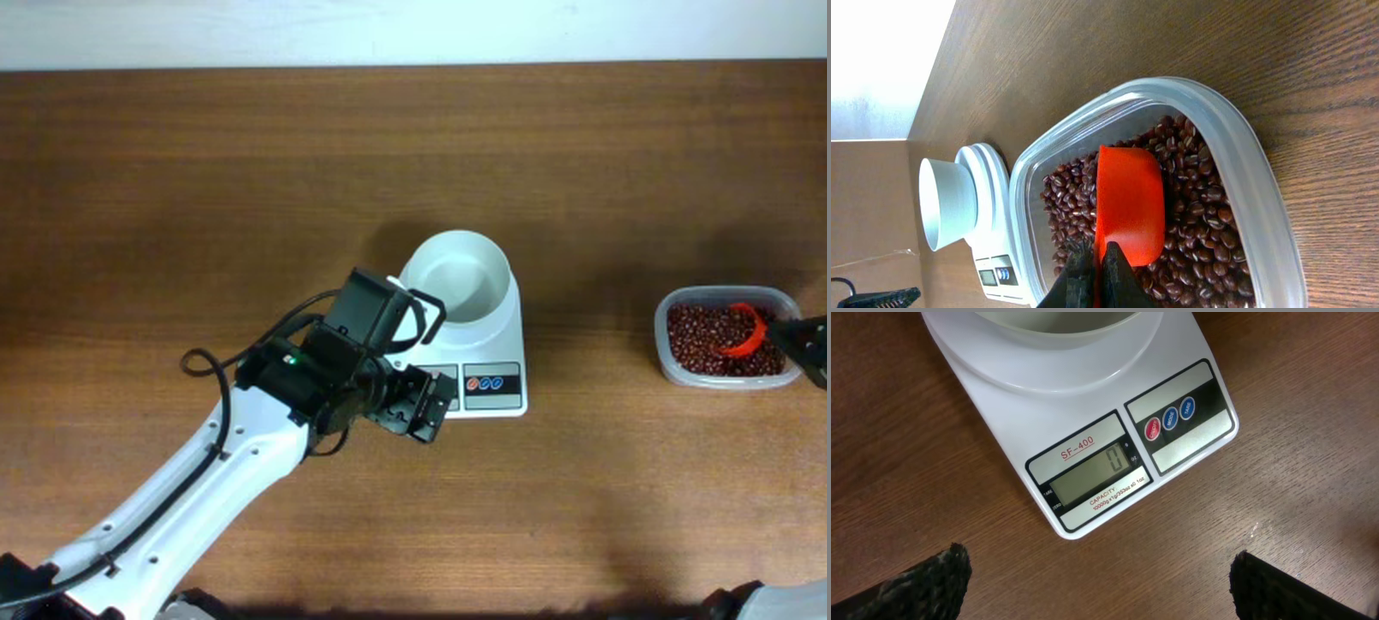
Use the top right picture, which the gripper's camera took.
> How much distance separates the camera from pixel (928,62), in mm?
657 millimetres
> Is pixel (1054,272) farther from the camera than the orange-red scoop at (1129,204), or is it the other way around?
pixel (1054,272)
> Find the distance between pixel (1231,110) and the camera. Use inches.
3 inches
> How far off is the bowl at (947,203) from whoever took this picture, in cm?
32 centimetres
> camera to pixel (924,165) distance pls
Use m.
0.37 metres
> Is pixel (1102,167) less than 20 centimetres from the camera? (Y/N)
Y
